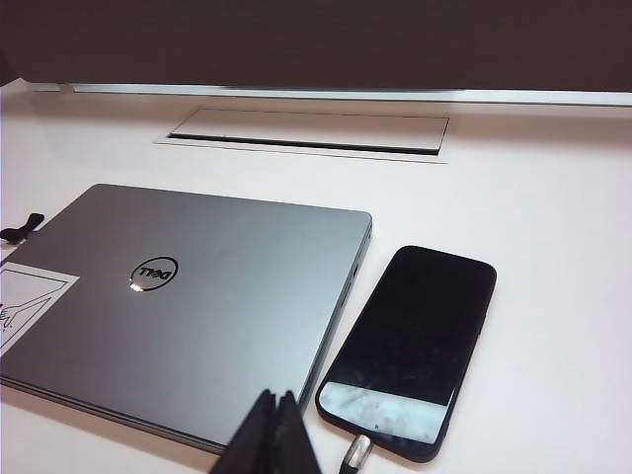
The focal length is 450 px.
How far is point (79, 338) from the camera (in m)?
0.333
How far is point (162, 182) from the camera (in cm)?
53.4
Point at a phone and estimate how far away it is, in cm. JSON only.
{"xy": [389, 387], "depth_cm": 28.3}
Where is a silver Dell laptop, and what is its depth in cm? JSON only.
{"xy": [202, 303], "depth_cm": 34.5}
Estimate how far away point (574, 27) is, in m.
0.485
